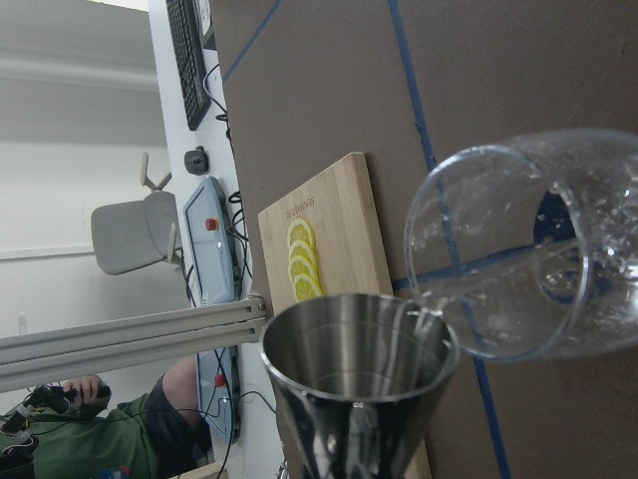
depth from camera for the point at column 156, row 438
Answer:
144.1 cm
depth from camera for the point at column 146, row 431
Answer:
147.1 cm
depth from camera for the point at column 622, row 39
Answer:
27.5 cm
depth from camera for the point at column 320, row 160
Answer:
55.4 cm
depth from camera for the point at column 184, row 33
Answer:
118.7 cm
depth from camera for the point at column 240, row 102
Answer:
72.8 cm
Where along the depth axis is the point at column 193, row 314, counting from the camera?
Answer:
64.0 cm
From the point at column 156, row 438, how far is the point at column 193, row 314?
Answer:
100.7 cm
